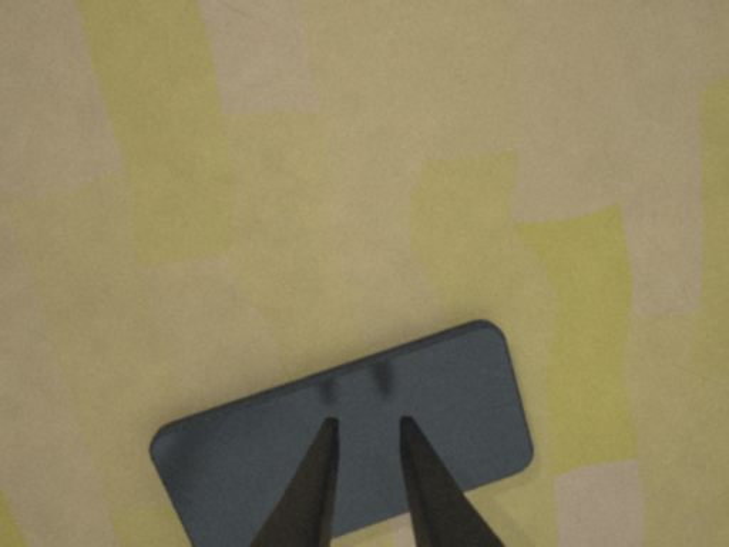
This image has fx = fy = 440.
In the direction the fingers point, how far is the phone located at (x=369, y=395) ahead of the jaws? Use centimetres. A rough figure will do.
2 cm
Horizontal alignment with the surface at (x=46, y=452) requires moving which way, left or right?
left
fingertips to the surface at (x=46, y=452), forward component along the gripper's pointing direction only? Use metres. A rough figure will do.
0.02 m
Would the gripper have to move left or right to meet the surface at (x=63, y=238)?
left
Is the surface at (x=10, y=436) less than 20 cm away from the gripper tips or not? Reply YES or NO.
YES
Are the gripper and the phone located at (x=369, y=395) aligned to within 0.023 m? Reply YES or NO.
YES
